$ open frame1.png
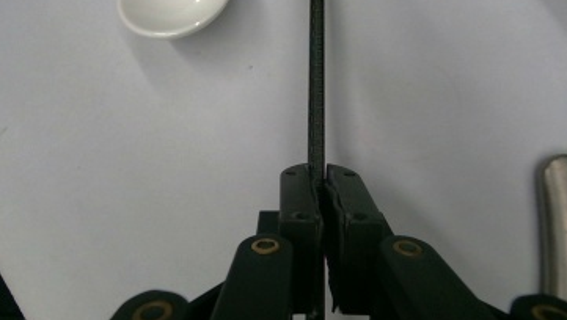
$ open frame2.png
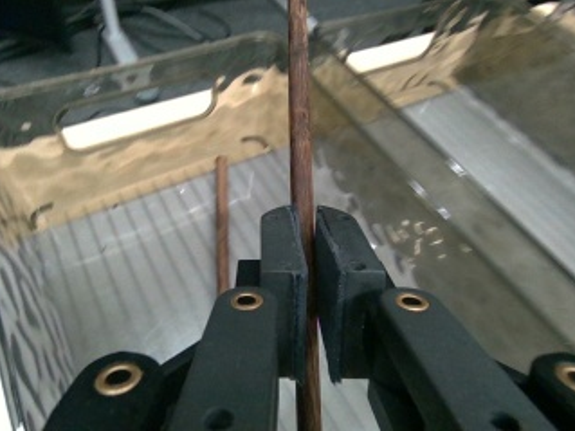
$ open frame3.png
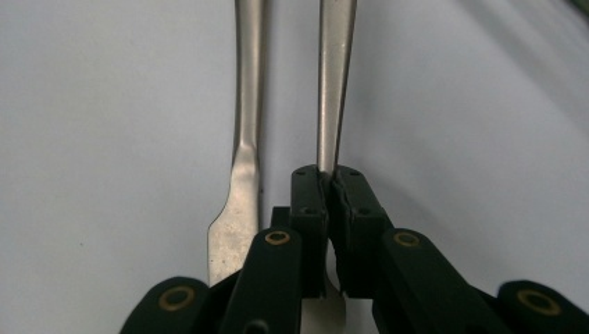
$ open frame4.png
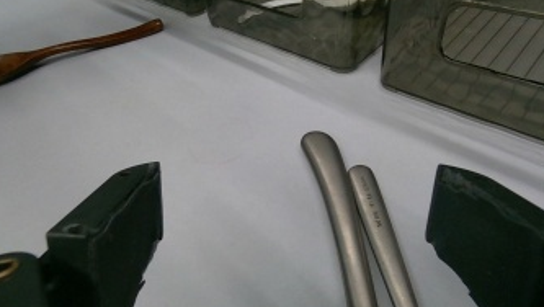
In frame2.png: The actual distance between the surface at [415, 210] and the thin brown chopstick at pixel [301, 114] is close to 75 mm.
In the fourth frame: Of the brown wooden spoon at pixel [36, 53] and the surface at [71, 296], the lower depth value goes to the surface at [71, 296].
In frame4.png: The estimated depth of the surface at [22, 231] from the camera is 182 mm.
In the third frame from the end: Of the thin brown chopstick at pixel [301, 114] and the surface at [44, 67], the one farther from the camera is the surface at [44, 67].
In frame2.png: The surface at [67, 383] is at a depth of 152 mm.
